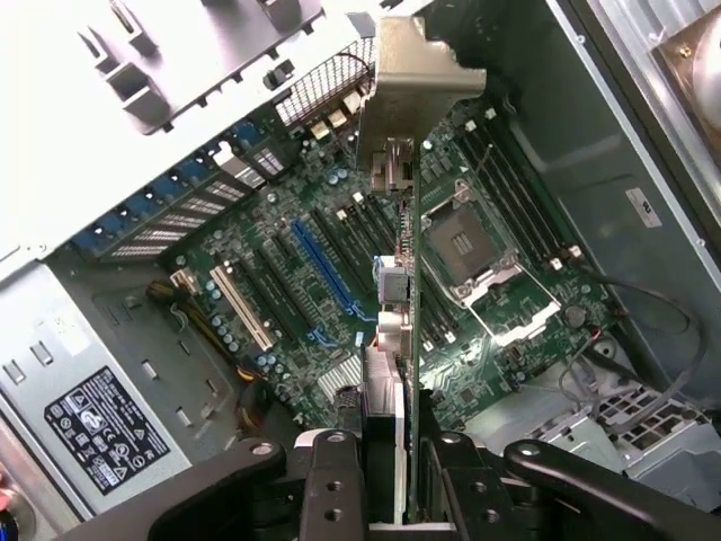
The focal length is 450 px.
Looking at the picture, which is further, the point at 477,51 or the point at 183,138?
the point at 477,51

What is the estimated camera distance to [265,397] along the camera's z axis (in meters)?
0.368

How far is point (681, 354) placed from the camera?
1.175 feet

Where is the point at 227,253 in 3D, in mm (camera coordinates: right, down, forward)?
(-119, -21, 399)

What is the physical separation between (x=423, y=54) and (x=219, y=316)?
34.4 cm

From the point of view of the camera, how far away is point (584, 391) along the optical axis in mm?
426

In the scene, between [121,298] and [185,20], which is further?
[185,20]

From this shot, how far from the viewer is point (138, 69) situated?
37.4 cm

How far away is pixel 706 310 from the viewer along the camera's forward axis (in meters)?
0.292

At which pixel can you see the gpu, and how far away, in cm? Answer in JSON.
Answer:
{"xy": [400, 281], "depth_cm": 13.8}

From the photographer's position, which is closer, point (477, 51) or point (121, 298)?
point (121, 298)

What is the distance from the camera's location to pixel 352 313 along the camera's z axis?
39.2 cm

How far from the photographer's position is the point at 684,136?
426 millimetres

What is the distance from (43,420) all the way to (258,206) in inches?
8.81

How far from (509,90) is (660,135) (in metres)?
0.139

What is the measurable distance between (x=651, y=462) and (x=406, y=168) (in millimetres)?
349

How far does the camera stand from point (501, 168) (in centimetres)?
39.5

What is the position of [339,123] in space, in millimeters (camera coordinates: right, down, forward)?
(-17, -130, 378)
